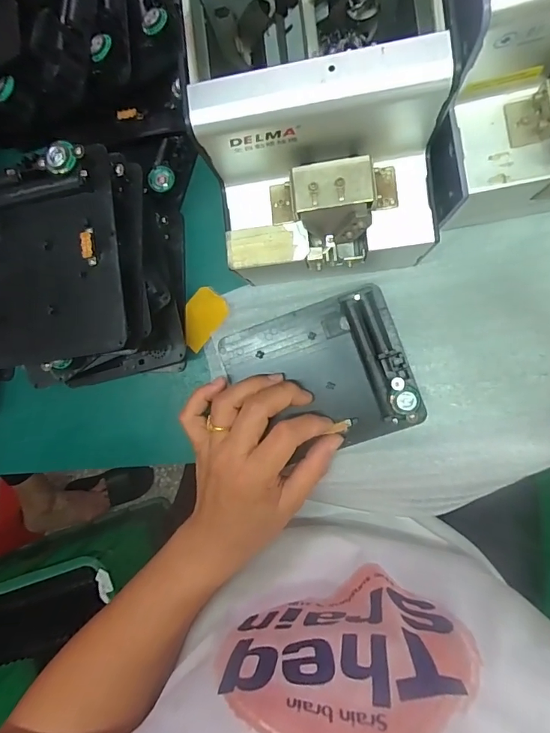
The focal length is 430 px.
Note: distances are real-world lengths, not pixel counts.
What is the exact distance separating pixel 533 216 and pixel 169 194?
272 millimetres

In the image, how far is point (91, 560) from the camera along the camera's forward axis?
0.824 metres

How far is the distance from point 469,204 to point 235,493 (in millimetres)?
266

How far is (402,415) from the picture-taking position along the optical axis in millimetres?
314

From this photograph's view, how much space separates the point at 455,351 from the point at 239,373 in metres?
0.164

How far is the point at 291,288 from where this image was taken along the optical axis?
0.333 meters

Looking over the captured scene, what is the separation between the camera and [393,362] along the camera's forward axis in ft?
1.061

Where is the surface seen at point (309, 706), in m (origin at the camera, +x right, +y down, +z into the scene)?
(0.015, 0.155, 0.211)

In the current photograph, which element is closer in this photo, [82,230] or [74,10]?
[82,230]

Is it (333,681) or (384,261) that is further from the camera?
(384,261)

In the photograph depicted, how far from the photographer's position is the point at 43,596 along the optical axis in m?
1.211

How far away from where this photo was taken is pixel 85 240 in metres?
0.256

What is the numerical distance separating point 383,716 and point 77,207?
313 mm

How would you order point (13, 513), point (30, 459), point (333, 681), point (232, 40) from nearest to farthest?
point (333, 681)
point (232, 40)
point (30, 459)
point (13, 513)

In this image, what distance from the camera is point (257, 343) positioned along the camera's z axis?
340mm

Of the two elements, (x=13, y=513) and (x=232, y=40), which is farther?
(x=13, y=513)

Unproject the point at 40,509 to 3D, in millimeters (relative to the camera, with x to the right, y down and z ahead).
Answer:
(-564, 340, 1042)

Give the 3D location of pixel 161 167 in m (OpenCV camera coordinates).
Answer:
(-0.089, -0.156, 0.323)

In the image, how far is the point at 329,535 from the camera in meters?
0.364

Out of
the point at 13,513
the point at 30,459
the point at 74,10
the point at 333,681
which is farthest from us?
the point at 13,513

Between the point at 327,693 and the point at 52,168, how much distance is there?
1.041 feet

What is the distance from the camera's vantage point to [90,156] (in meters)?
0.252

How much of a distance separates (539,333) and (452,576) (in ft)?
0.596
